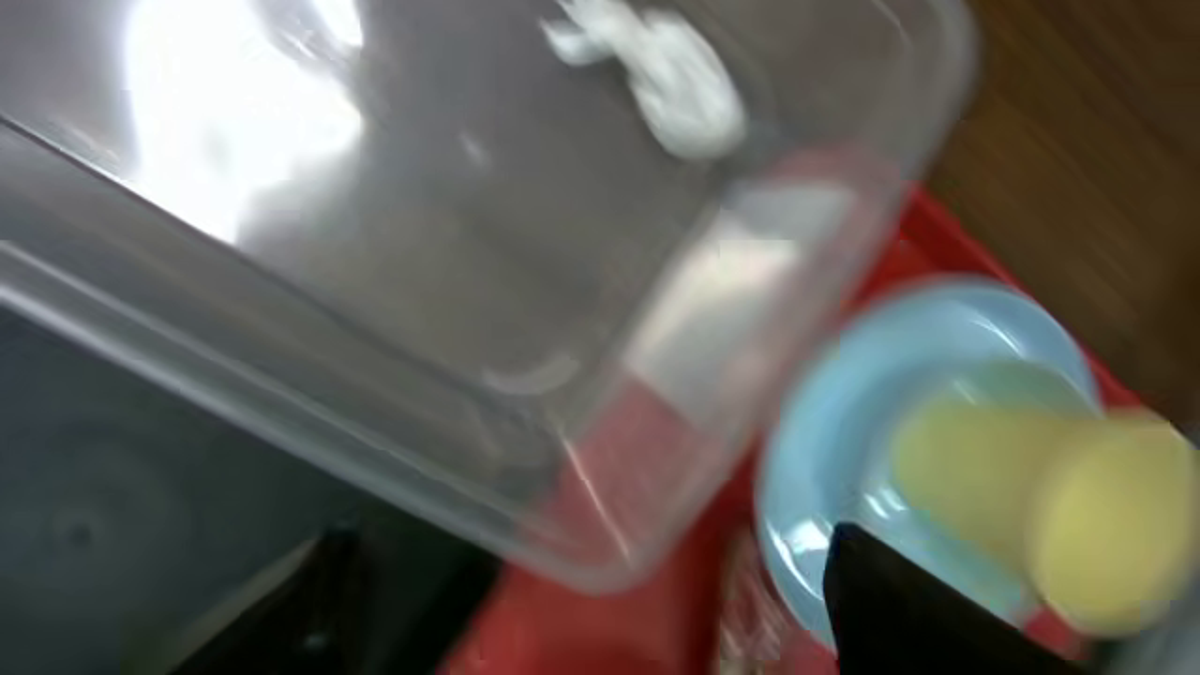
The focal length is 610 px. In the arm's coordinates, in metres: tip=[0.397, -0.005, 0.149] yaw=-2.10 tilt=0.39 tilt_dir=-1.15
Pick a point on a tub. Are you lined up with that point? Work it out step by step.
Tub: at (377, 282)
Going straight down, the gripper lands at: (506, 370)
Error right in the picture ≈ -0.048 m
Error up in the picture ≈ 0.035 m
Picture right, in the arm's axes = (cos(yaw), sin(yaw)) = (cos(-2.10), sin(-2.10)) = (-0.505, -0.863)
Picture up, in the arm's axes = (-sin(yaw), cos(yaw)) = (0.863, -0.505)
Move = error right × picture right + error up × picture up = -0.048 × (-0.505, -0.863) + 0.035 × (0.863, -0.505) = (0.054, 0.024) m
Target = tip + move = (0.397, -0.005) + (0.054, 0.024) = (0.451, 0.019) m
Distance to move = √(0.054² + 0.024²) = 0.059 m
Lined up (within 0.02 m)? 0.059 ≥ 0.02, so no
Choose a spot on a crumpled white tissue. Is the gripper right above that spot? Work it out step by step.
Crumpled white tissue: at (660, 74)
Going straight down, the gripper lands at: (506, 370)
Error right in the picture ≈ 0.054 m
Error up in the picture ≈ 0.112 m
Picture right, in the arm's axes = (cos(yaw), sin(yaw)) = (cos(-2.10), sin(-2.10)) = (-0.505, -0.863)
Picture up, in the arm's axes = (-sin(yaw), cos(yaw)) = (0.863, -0.505)
Move = error right × picture right + error up × picture up = 0.054 × (-0.505, -0.863) + 0.112 × (0.863, -0.505) = (0.069, -0.103) m
Target = tip + move = (0.397, -0.005) + (0.069, -0.103) = (0.466, -0.108) m
Distance to move = √(0.069² + (-0.103)²) = 0.124 m
Lined up (within 0.02 m)? 0.124 ≥ 0.02, so no
